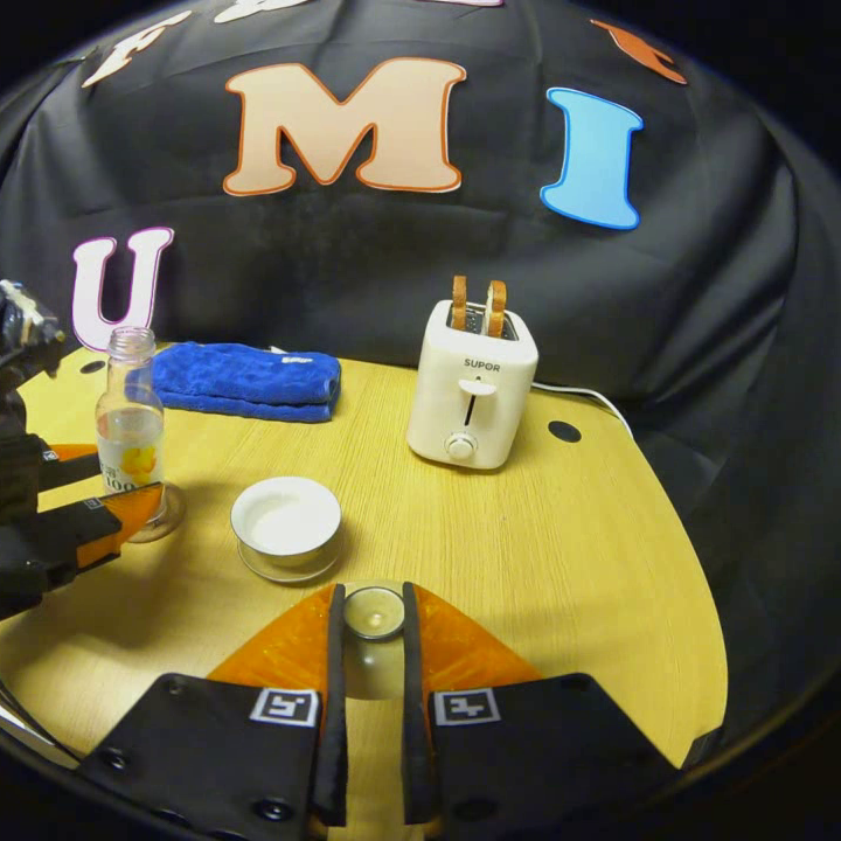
- the bottle at pixel (x=127, y=407) to the white toaster at pixel (x=475, y=369) straight line: 32 centimeters
- measured depth of the white toaster: 37 centimeters
- the bottle or the blue towel farther away: the blue towel
- the white toaster grasp width: 12 centimeters
